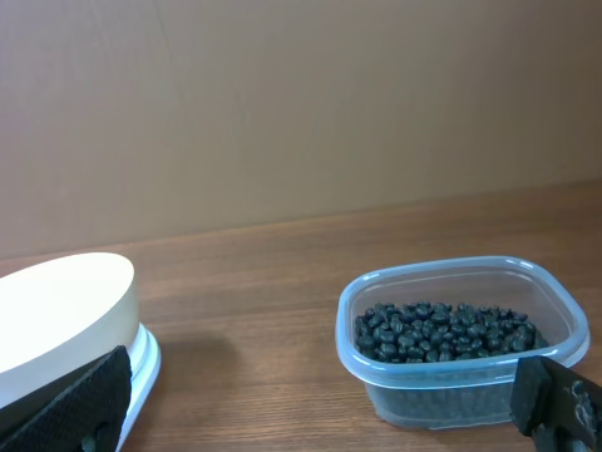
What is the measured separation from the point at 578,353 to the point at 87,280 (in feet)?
1.34

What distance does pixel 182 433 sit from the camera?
0.32 m

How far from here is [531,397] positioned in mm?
88

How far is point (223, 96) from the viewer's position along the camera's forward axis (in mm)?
573

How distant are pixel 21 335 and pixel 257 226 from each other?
0.33 m

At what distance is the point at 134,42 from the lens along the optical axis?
21.77 inches

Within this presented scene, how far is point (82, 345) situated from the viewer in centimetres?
28.9

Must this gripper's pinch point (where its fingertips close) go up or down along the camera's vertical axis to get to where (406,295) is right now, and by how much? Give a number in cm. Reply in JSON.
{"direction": "down", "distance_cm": 2.2}

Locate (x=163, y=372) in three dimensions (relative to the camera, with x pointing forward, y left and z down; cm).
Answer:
(38.5, 12.6, 13.5)

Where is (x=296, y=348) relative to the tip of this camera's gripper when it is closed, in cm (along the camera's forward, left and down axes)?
(28.3, 1.0, 7.8)

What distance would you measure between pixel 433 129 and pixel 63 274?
0.48 m

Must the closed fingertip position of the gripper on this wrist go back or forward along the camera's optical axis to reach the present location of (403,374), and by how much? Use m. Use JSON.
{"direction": "forward", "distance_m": 0.139}

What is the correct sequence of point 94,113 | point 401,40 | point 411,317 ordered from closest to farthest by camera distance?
point 411,317, point 401,40, point 94,113

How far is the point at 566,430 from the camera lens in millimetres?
76

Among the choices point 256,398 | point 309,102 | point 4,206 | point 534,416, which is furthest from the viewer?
point 4,206

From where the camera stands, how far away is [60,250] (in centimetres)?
71.2

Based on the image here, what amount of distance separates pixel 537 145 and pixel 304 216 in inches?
14.14

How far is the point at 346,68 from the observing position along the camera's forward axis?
54.1 centimetres

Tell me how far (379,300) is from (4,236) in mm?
681

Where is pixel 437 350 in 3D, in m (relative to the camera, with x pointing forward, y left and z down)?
(0.271, -0.093, 0.085)

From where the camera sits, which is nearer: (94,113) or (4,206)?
(94,113)

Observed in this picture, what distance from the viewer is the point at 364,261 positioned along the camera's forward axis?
0.49 m

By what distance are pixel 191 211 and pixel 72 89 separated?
0.23 metres

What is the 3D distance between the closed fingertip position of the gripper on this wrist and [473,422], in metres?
0.22

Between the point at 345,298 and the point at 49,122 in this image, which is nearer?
the point at 345,298

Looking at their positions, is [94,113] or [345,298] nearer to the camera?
[345,298]

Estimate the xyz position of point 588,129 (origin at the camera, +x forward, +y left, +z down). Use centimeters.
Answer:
(54.3, -40.7, -13.6)
